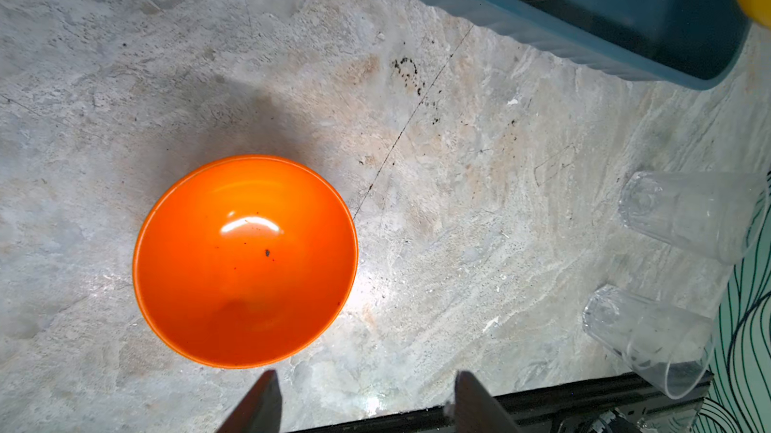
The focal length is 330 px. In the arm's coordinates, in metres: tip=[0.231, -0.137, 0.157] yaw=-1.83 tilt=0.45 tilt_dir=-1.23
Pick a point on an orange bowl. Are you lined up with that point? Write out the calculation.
Orange bowl: at (246, 262)
Spot straight below the gripper: (285, 235)
Error right in the image: about -0.026 m
Error up in the image: about -0.016 m
Image right, in the arm's axes = (cos(yaw), sin(yaw)) = (cos(-1.83), sin(-1.83)) = (-0.256, -0.967)
Image up, in the arm's axes = (-sin(yaw), cos(yaw)) = (0.967, -0.256)
Move = error right * image right + error up * image up = -0.026 * (-0.256, -0.967) + (-0.016) * (0.967, -0.256) = (-0.009, 0.029) m
New position = tip + move = (0.231, -0.137) + (-0.009, 0.029) = (0.222, -0.108) m
Length of the move = sqrt((-0.009)^2 + 0.029^2) = 0.030 m
Lined up (within 0.02 m)? 0.030 >= 0.02, so no
